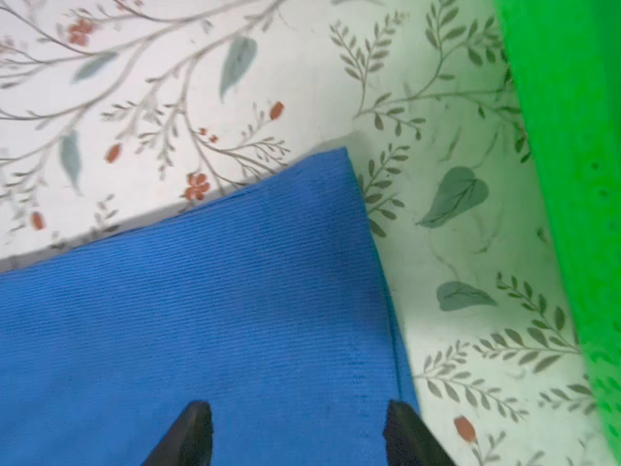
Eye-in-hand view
Should the hand be moved left or right to match up with the floral table cover at [126, 52]?

left

Along the approach vector, what's the offset from the TCP to the floral table cover at [126, 52]? Use mm. Digits only.

139

